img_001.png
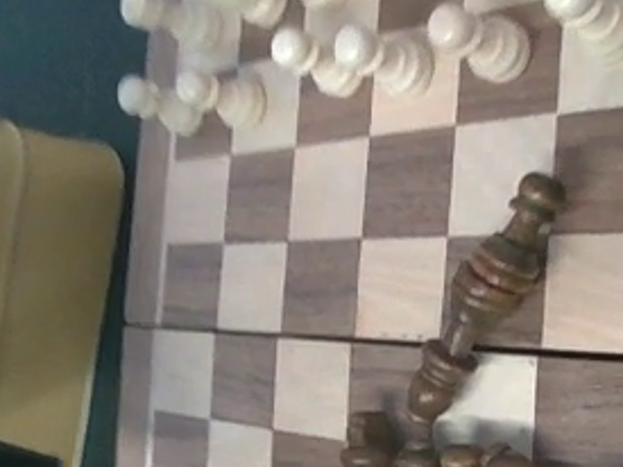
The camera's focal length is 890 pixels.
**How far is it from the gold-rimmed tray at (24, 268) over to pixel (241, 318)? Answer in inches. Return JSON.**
{"answer_in": 4.6}

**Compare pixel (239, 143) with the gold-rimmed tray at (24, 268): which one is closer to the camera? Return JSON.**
{"answer": "pixel (239, 143)"}

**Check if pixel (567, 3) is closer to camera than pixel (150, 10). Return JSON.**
{"answer": true}

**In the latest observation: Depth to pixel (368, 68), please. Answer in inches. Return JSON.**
{"answer_in": 9.3}

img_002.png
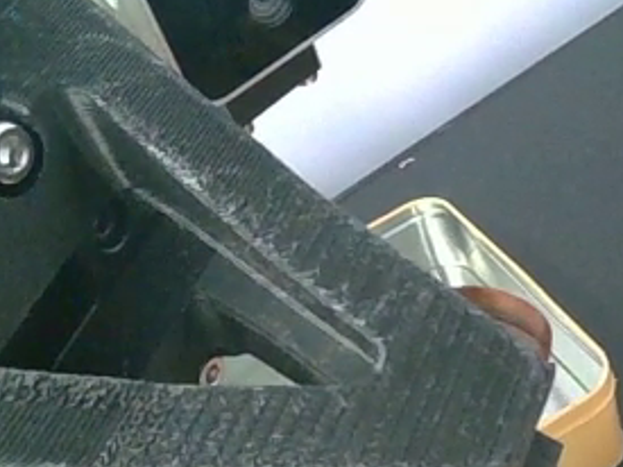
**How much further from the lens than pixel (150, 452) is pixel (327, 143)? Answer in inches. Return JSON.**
{"answer_in": 24.7}

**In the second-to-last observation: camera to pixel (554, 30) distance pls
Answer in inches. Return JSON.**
{"answer_in": 8.7}

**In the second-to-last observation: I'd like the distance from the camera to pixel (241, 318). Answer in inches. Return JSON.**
{"answer_in": 11.3}

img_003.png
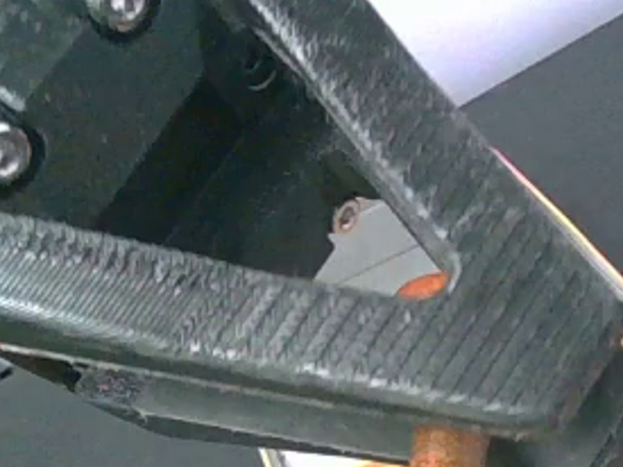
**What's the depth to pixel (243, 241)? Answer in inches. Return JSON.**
{"answer_in": 5.2}

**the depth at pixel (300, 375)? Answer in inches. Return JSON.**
{"answer_in": 3.3}

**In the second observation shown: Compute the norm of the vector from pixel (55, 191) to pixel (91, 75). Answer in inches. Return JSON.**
{"answer_in": 0.5}

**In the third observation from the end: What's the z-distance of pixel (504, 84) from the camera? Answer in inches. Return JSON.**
{"answer_in": 9.0}

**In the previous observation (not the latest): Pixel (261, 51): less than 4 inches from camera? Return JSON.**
{"answer": false}

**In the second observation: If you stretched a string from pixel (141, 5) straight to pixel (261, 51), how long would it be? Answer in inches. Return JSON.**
{"answer_in": 0.9}

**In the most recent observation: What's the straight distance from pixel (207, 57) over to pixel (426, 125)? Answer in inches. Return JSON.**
{"answer_in": 1.3}

